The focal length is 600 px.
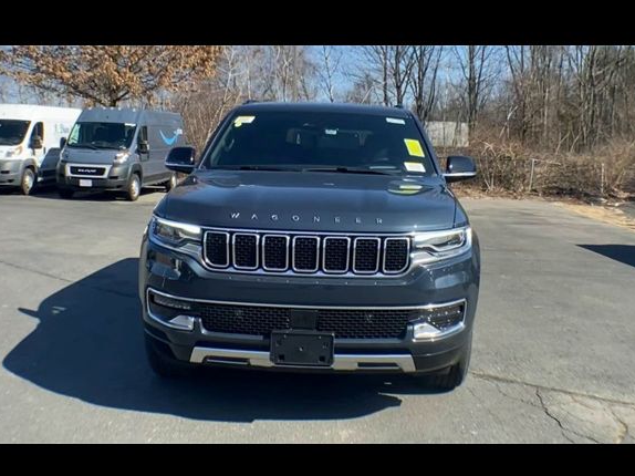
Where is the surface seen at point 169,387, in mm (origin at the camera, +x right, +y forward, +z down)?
(-993, 4027, 1008)

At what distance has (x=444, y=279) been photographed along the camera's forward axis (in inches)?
133

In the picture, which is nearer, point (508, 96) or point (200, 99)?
point (200, 99)

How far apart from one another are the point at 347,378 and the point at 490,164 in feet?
62.4

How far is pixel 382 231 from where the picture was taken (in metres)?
3.32

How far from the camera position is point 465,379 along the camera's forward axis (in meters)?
4.17

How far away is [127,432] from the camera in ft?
11.2

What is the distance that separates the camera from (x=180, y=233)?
11.2 ft

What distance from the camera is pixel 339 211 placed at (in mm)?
3405

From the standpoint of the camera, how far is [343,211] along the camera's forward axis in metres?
3.41

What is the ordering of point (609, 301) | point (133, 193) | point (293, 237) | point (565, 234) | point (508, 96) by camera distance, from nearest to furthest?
1. point (293, 237)
2. point (609, 301)
3. point (565, 234)
4. point (133, 193)
5. point (508, 96)

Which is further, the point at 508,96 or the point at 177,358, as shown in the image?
the point at 508,96

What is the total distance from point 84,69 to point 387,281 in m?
20.5

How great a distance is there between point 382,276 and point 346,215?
1.29 feet

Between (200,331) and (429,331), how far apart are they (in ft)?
4.20

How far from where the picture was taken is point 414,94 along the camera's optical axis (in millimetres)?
36309

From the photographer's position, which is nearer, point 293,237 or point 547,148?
point 293,237

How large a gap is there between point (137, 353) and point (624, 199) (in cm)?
1937

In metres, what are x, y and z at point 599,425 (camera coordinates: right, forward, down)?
(1.72, 3.68, 1.14)

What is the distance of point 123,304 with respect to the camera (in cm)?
600

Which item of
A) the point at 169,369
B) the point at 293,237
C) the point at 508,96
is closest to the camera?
the point at 293,237

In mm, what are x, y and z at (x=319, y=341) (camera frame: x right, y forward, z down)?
(9, 3246, 559)

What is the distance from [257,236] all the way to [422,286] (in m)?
0.95
